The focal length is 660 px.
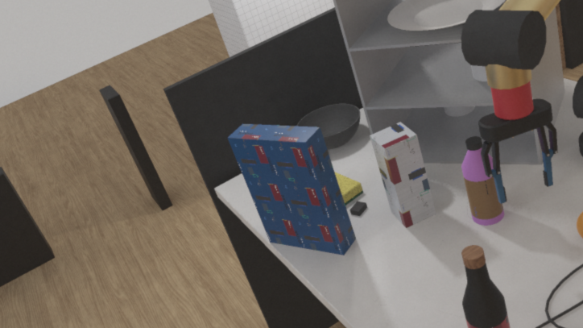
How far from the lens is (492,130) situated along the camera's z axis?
3.462 ft

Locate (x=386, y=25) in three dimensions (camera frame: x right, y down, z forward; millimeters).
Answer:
(220, -319, 1510)

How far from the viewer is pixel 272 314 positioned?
201.0 centimetres

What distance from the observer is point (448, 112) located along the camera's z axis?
1.680 meters

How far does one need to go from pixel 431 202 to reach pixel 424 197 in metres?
0.023

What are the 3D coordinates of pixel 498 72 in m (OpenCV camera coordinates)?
(0.322, -0.141, 1.016)

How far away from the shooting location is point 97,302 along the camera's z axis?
2643mm

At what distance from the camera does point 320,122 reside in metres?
1.811

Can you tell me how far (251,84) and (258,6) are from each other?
98.8 cm

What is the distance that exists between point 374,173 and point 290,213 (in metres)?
0.298

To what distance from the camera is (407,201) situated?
52.56 inches

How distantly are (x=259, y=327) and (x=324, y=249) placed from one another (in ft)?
3.131

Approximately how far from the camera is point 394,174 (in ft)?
4.258

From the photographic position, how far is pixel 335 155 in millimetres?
1699

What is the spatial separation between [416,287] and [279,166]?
34.8 centimetres

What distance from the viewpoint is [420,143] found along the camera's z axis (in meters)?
1.610

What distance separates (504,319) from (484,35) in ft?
1.381

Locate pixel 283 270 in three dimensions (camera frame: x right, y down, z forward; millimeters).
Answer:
(-25, 315, 1973)
